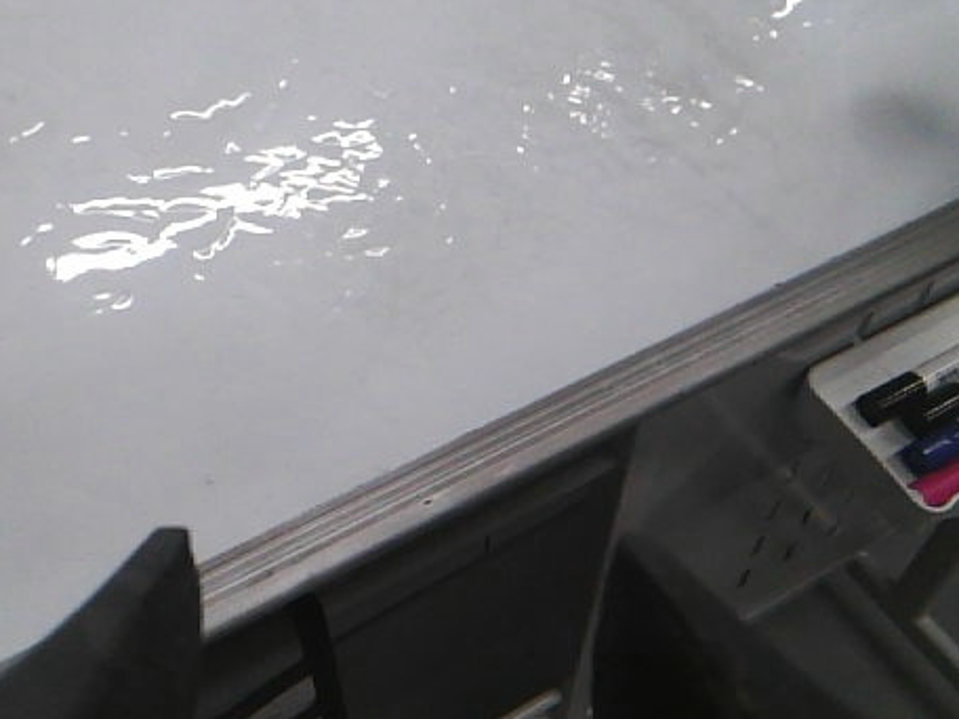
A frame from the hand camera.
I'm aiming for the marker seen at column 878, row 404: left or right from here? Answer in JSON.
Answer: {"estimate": "right"}
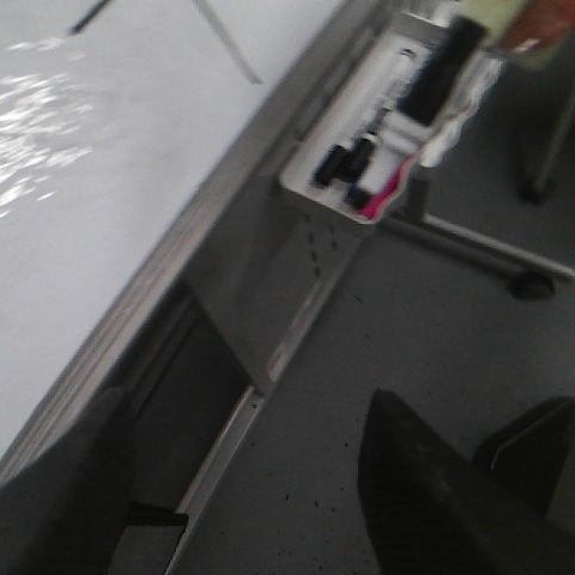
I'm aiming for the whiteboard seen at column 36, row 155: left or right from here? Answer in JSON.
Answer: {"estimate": "left"}
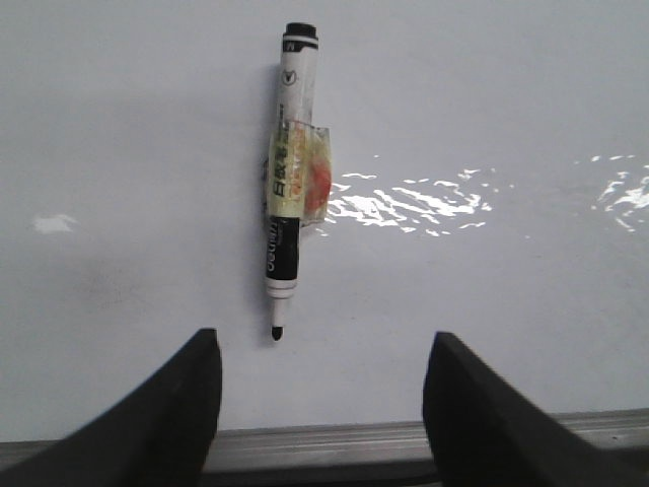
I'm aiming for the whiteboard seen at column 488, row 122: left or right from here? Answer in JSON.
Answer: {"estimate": "right"}
